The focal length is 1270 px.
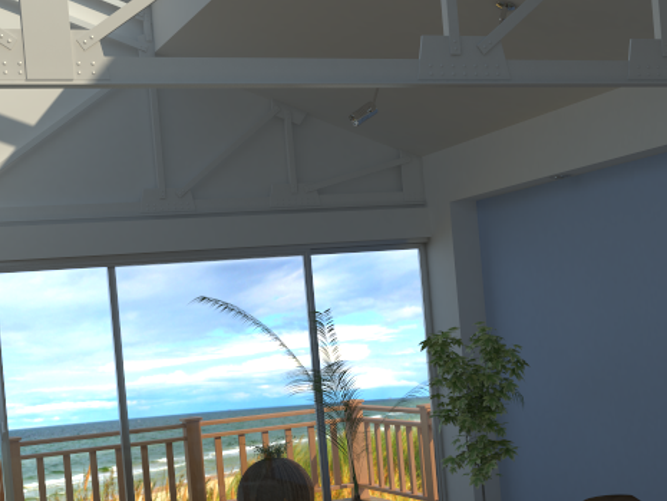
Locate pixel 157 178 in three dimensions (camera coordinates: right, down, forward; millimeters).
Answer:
(-1101, -444, 8038)

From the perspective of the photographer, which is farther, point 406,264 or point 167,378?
point 406,264

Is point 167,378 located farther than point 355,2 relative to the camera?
Yes

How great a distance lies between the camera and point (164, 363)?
7.96 meters

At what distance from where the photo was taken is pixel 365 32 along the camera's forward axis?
6804 millimetres

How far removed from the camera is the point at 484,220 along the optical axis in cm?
838

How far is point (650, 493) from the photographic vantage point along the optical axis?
22.4 ft

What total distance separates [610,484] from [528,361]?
3.49ft

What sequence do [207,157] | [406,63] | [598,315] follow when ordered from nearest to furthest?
[406,63]
[598,315]
[207,157]

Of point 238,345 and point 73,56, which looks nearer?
point 73,56

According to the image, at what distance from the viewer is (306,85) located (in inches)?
164

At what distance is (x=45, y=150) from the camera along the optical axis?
7832 mm

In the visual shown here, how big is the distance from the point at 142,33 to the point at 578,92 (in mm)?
2876

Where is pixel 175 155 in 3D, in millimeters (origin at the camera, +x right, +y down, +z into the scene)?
(-996, -594, 8137)

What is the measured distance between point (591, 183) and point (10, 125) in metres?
3.46

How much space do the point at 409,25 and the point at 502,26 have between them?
7.00ft

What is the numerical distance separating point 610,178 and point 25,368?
3.60 m

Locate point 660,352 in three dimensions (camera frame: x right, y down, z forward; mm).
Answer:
(1737, 540, 6687)

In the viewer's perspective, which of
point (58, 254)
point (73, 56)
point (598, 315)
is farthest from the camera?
point (58, 254)

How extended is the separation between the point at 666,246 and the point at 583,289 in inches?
32.6

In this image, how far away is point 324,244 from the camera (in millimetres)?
8398

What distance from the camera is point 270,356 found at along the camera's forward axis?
27.0ft

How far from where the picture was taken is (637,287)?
6849 mm
